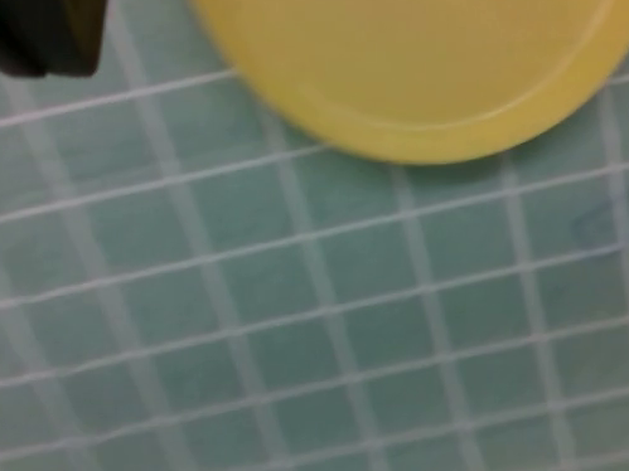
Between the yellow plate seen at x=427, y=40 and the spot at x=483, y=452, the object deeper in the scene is the spot at x=483, y=452.
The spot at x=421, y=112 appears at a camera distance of 353 millimetres.
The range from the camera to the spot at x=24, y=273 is 390 millimetres.
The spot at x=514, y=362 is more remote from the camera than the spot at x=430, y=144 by 58 millimetres.
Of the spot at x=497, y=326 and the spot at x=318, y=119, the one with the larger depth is the spot at x=497, y=326.
